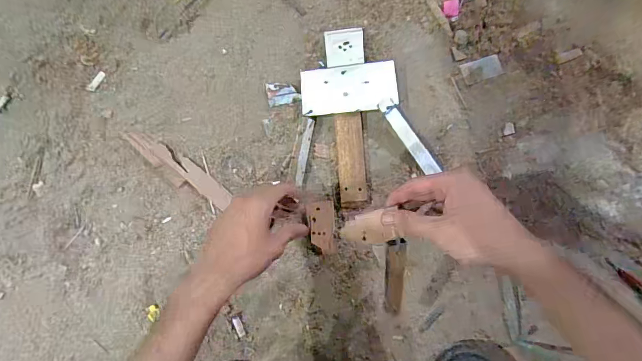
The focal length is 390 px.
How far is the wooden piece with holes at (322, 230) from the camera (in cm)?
50.0
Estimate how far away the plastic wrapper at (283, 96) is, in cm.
51.7
